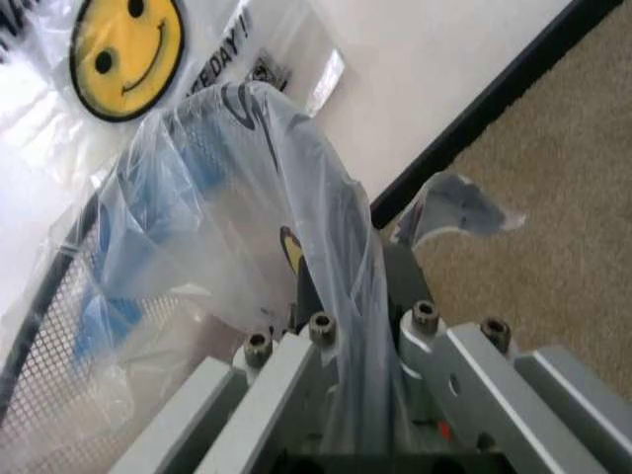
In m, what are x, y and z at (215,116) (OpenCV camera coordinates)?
(-0.047, -0.044, 0.152)

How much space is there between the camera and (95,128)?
0.34 m

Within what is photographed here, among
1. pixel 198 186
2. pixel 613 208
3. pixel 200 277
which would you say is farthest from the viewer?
pixel 613 208

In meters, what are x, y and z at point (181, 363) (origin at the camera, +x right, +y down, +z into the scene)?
(-0.089, 0.063, 0.215)

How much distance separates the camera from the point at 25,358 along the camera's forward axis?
0.18 m

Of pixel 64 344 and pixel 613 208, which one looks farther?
pixel 613 208

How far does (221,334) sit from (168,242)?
6.0 cm

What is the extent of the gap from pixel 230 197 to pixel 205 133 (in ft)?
0.10

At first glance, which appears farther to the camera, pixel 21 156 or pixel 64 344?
pixel 21 156

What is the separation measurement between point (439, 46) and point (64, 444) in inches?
18.69

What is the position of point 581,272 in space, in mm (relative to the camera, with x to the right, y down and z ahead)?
(303, 27, 358)

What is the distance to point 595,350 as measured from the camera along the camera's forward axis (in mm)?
326

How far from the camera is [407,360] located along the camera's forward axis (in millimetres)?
90

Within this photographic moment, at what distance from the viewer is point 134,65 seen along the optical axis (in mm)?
330

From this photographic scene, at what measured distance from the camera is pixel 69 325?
19.0 cm

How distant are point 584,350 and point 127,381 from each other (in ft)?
1.39

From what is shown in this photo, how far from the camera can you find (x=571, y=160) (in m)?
0.41

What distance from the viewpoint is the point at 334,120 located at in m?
0.43

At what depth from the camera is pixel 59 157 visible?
1.151ft

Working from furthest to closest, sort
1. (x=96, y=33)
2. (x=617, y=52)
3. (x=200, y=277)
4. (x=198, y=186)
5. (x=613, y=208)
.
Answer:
(x=617, y=52) > (x=613, y=208) > (x=96, y=33) > (x=200, y=277) > (x=198, y=186)

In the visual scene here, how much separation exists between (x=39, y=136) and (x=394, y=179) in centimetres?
45.6

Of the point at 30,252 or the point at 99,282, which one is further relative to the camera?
the point at 30,252

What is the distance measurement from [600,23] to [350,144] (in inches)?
14.33
